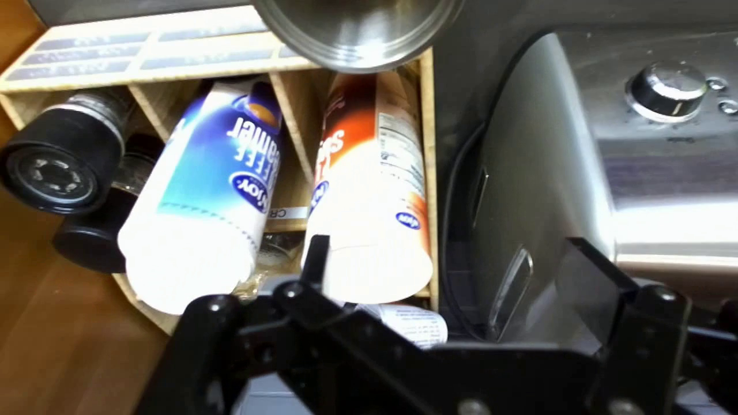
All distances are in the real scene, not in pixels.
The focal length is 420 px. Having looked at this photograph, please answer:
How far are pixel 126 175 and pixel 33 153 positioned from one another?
3.51 inches

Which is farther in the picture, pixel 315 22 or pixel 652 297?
pixel 315 22

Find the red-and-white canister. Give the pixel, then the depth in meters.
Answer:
[372, 231], 0.223 meters

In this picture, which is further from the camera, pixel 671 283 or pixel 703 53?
pixel 703 53

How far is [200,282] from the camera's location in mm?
241

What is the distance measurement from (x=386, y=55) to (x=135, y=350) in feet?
1.327

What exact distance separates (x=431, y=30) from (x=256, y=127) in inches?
6.06

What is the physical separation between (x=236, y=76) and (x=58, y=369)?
274 millimetres

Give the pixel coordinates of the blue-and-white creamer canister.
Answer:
[201, 191]

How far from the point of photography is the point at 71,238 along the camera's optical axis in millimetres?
296

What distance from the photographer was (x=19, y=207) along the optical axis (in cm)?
31.0

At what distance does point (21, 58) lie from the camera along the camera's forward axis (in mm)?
313

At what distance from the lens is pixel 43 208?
0.270 metres

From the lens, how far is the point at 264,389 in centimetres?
45.1

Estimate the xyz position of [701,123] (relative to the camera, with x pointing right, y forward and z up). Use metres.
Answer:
(0.184, 0.235, 0.047)

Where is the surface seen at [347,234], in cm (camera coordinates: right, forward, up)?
(-1.2, 22.4, -1.4)

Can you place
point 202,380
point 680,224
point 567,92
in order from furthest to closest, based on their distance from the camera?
point 567,92
point 680,224
point 202,380

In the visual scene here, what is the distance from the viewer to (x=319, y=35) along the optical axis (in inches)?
7.08

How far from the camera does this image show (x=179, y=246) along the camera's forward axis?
0.232 metres
